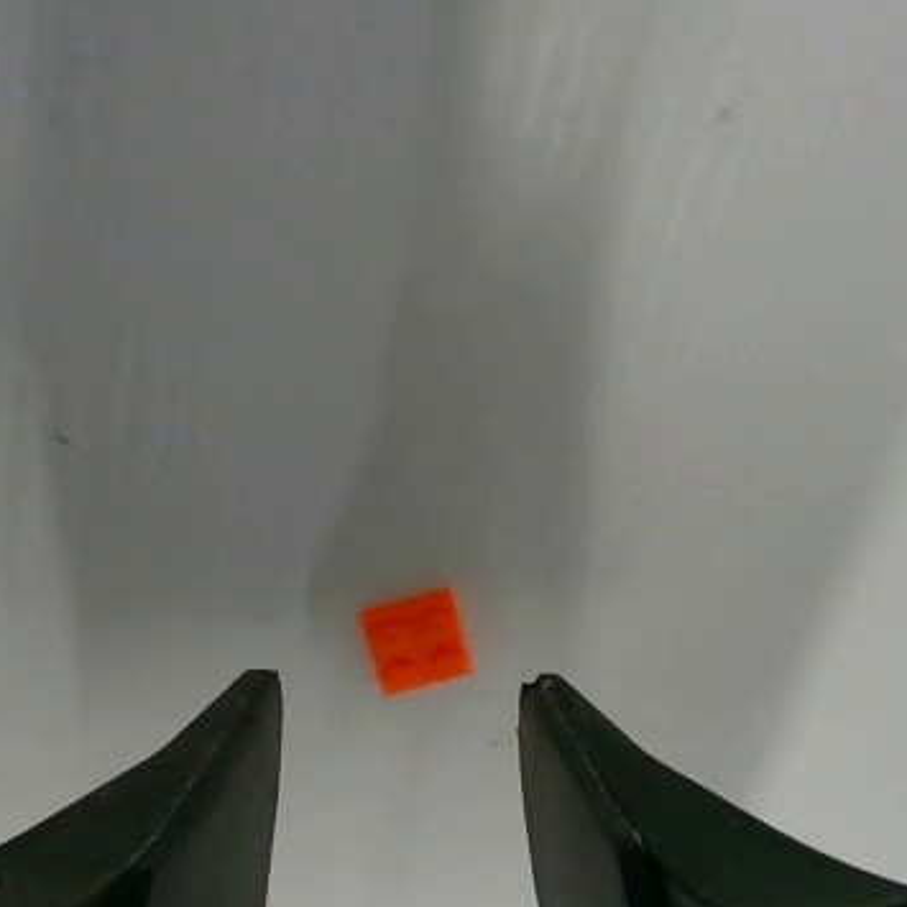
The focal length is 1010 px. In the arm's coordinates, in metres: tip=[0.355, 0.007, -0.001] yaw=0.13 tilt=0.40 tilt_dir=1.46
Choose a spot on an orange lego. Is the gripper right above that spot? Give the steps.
Orange lego: at (415, 642)
Going straight down, the gripper lands at: (384, 637)
Offset right in the image ≈ 0.005 m
Offset up in the image ≈ -0.001 m
Image right, in the arm's axes = (cos(yaw), sin(yaw)) = (cos(0.13), sin(0.13)) = (0.992, 0.130)
Image up, in the arm's axes = (-sin(yaw), cos(yaw)) = (-0.130, 0.992)
Move = offset right × image right + offset up × image up = 0.005 × (0.992, 0.130) + (-0.001) × (-0.130, 0.992) = (0.005, 0.000) m
Goal = tip + move = (0.355, 0.007) + (0.005, 0.000) = (0.360, 0.007) m
Length of the move = √(0.005² + 0.000²) = 0.005 m
Lined up (within 0.02 m)? 0.005 < 0.02, so yes
